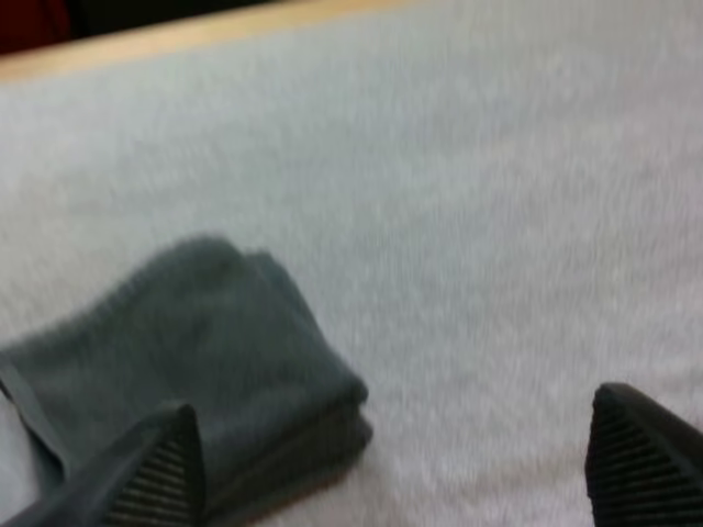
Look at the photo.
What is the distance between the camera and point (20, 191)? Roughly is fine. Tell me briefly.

Looking through the camera, point (20, 191) is about 0.51 metres away.

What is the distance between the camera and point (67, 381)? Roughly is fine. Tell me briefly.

Looking through the camera, point (67, 381) is about 0.33 metres away.

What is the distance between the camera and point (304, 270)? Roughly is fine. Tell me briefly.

Looking through the camera, point (304, 270) is about 0.43 metres away.

